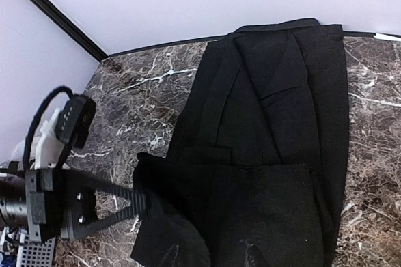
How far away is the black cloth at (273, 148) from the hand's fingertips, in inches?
From the fingertips, the distance to the black cloth at (273, 148) comes to 8.3 inches.
